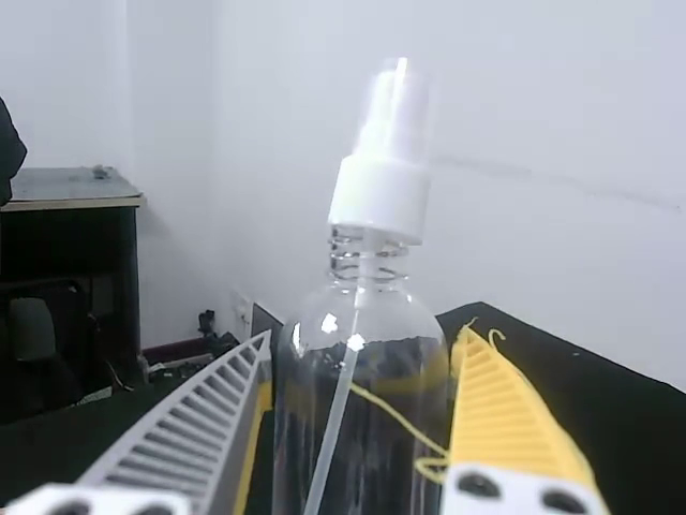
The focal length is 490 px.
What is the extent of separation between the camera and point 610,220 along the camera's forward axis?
60.7 centimetres

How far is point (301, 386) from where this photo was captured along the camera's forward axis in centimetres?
11.9

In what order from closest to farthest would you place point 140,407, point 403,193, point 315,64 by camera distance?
1. point 403,193
2. point 140,407
3. point 315,64

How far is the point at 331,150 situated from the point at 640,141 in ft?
2.12

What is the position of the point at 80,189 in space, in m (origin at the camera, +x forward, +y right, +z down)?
(1.599, -0.812, -0.201)

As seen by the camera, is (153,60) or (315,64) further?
(153,60)

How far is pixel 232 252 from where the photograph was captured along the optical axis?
1703 mm

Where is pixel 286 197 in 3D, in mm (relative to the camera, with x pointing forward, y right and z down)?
(1304, -115, -142)

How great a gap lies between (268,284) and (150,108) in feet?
2.33

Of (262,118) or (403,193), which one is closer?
(403,193)

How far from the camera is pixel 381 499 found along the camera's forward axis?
0.374 ft

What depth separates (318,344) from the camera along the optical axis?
0.386 feet

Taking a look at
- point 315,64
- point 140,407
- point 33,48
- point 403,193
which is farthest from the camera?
point 33,48

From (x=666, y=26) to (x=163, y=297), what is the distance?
1.68 meters

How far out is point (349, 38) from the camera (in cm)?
97.3

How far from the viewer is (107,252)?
1.69 metres

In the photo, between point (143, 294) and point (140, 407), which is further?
point (143, 294)

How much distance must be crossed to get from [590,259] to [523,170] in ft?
0.50

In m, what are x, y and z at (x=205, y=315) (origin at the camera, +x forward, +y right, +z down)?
(1.921, -0.490, 0.256)

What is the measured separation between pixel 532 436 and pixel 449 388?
33mm

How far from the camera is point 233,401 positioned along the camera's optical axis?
10.0cm

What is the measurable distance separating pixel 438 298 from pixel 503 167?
0.872ft

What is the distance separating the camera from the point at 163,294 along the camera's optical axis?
5.978 ft
